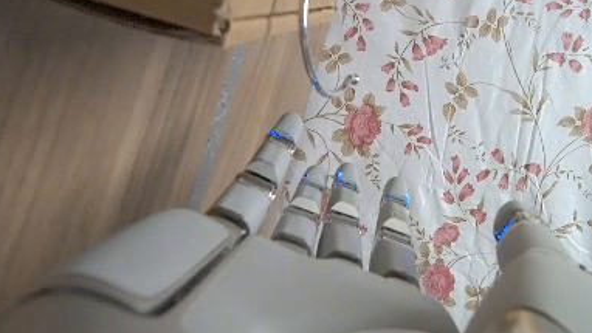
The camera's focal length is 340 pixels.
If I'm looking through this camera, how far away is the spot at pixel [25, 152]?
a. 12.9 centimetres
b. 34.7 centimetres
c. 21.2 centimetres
a.
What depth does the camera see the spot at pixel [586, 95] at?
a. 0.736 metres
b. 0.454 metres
b.
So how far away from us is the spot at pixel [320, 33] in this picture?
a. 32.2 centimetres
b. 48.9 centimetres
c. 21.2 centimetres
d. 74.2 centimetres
b.
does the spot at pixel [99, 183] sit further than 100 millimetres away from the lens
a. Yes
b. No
a.
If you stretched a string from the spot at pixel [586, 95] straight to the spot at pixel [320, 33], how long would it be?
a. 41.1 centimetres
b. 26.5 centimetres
a.
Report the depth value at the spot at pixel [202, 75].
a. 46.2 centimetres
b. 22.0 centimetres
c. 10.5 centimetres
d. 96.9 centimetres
b.
